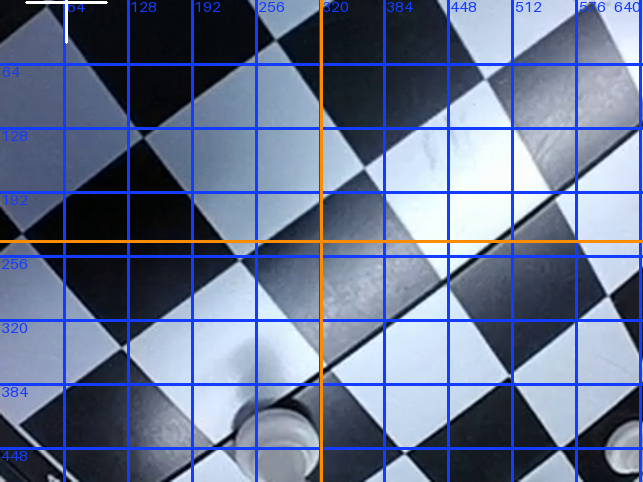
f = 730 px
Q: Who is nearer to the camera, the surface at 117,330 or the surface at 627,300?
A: the surface at 117,330
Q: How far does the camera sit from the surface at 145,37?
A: ~132 mm
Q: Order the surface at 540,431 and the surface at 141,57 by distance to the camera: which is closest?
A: the surface at 141,57
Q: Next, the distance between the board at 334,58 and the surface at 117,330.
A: ~71 mm
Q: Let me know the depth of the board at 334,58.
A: ~140 mm
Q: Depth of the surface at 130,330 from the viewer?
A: ~149 mm
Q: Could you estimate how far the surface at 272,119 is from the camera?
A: ~142 mm
